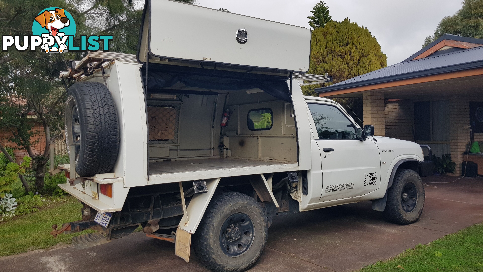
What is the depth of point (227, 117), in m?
6.629
